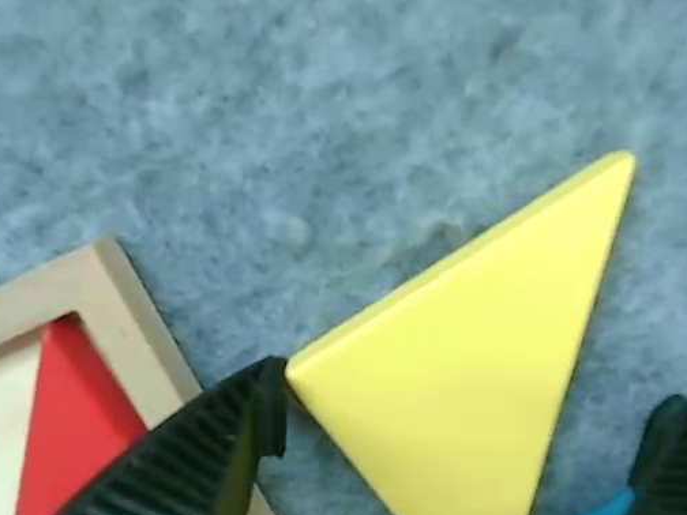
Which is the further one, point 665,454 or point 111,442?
point 111,442

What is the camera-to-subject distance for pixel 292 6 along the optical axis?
10.0 cm

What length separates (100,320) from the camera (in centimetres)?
11.2

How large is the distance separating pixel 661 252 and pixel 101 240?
9.7 centimetres

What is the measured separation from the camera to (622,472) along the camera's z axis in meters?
0.12

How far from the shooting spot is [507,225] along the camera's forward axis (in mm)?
102

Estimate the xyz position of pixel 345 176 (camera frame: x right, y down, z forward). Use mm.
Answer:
(0, -14, 107)

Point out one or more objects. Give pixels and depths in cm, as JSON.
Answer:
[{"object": "yellow triangle", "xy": [513, 329], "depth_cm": 10.5}]

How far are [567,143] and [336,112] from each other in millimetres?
38

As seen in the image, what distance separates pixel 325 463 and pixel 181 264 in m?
0.05

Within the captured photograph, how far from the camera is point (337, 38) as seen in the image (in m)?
0.10

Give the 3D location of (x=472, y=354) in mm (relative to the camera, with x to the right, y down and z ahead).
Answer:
(22, 17, 107)

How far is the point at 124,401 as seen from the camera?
11.9cm

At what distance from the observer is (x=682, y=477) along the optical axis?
9.0cm

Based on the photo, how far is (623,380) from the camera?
0.11 metres

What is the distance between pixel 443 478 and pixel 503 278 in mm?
41

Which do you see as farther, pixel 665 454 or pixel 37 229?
pixel 37 229
